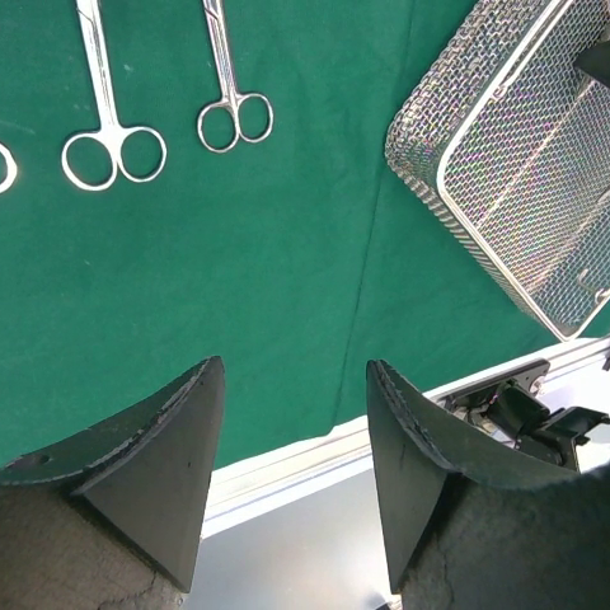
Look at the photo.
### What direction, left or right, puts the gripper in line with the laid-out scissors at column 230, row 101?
Hmm, left.

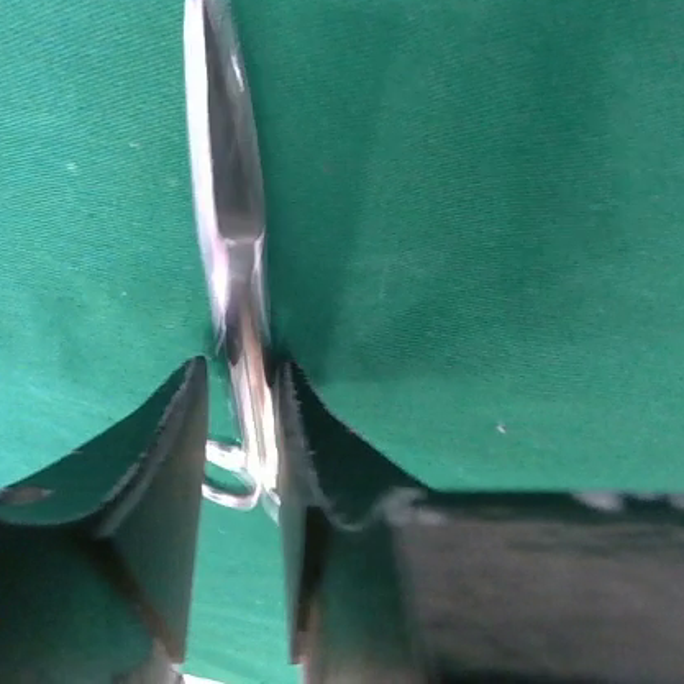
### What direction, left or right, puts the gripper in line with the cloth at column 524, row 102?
Hmm, right.

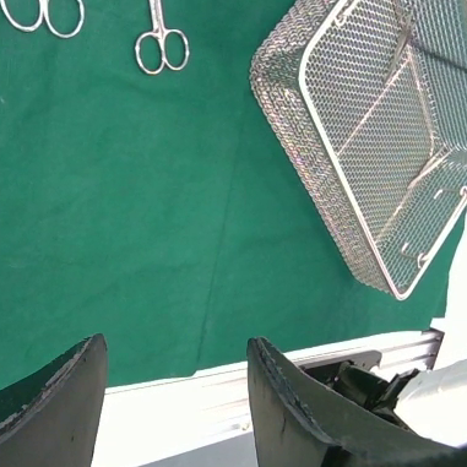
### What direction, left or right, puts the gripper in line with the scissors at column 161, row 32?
Hmm, left.

